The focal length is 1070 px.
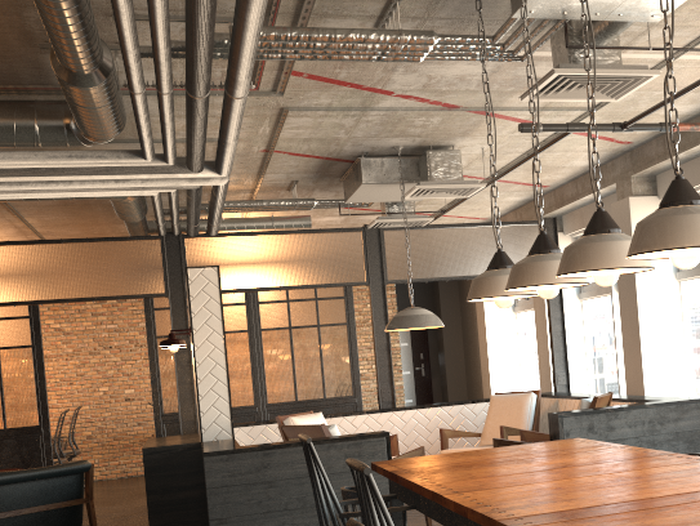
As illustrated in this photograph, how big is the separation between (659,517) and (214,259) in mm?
8817

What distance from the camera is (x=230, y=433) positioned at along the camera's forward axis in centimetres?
829

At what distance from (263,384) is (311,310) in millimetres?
986

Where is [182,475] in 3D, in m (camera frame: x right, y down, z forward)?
(-1.19, 1.56, 8.22)

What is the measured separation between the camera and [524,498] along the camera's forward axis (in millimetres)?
3643

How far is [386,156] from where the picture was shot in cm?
975

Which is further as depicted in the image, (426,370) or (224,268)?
(426,370)

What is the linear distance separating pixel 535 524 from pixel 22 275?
349 inches

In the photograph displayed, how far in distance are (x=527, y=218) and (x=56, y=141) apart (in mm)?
7394

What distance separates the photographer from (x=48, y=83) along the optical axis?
7016 millimetres

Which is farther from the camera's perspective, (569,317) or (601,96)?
(569,317)

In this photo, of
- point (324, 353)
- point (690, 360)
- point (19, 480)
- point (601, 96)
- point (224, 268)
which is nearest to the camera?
point (601, 96)

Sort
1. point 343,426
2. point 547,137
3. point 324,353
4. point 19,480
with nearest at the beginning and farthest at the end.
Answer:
point 19,480, point 547,137, point 343,426, point 324,353

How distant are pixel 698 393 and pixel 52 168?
581cm

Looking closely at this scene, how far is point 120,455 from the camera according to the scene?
15.7 metres

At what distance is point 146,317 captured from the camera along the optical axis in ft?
40.4

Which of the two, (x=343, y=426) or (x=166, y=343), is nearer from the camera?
(x=166, y=343)

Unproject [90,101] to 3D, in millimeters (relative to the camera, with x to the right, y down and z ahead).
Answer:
(-1268, -803, 6027)

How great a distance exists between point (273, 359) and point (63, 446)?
15.1ft

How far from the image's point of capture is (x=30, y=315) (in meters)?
12.2

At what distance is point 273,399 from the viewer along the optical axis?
489 inches

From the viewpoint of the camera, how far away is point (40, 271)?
11214mm

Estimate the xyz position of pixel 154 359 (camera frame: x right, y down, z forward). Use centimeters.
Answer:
(-203, 106, 1227)
